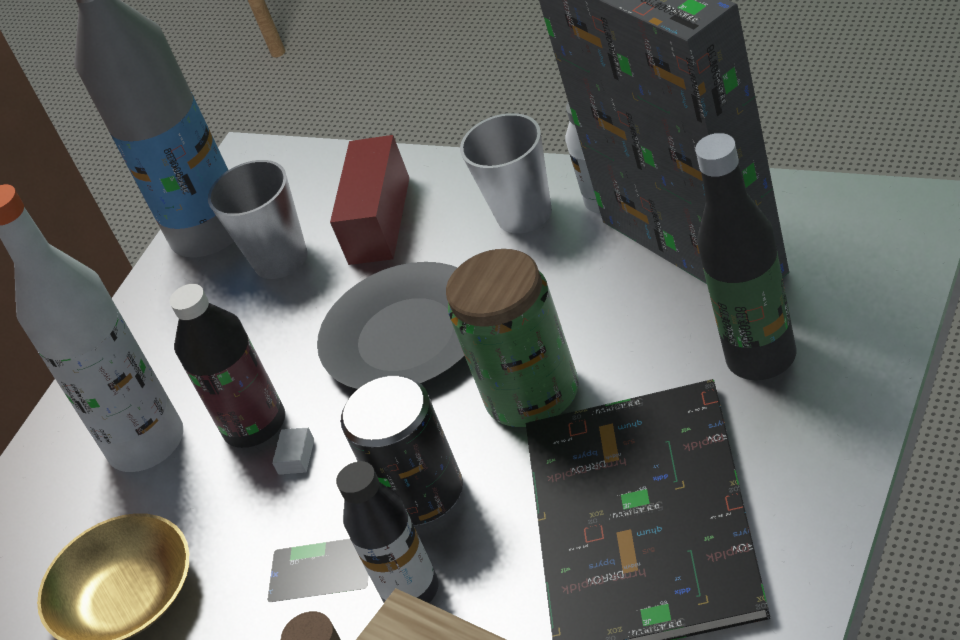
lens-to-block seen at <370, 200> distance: 1.65 m
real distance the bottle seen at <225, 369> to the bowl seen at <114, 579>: 0.20 m
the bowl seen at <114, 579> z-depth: 1.47 m
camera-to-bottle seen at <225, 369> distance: 1.48 m
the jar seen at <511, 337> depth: 1.39 m
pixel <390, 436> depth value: 1.35 m
